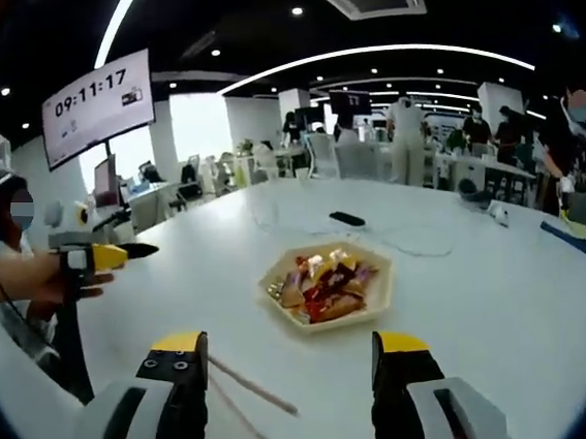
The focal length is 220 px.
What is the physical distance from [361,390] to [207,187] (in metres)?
4.488

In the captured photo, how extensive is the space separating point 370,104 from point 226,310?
10.100 ft

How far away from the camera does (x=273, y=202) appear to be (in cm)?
83.2

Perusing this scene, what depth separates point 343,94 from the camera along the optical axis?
2503mm

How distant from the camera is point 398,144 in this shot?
78.32 inches

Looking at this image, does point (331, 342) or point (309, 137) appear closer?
point (331, 342)

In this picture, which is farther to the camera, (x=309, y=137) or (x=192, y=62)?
(x=192, y=62)

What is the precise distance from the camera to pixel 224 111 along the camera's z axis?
16.342 feet

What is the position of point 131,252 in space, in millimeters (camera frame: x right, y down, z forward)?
(-234, 44, 253)

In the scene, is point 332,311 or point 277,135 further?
point 277,135

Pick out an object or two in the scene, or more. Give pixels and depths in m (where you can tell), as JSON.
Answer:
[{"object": "pale hexagonal tray", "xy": [381, 289], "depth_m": 0.304}, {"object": "hanging screen", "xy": [98, 105]}]

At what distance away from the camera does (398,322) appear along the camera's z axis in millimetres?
251

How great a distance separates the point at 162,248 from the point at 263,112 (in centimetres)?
588.6

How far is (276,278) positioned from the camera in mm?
355

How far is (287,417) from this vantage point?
15.0 cm

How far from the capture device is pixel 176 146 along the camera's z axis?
419.9cm

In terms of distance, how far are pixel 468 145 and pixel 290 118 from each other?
3.369 metres

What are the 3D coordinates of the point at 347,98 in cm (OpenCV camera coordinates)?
(72.3, -161.0, 252.4)
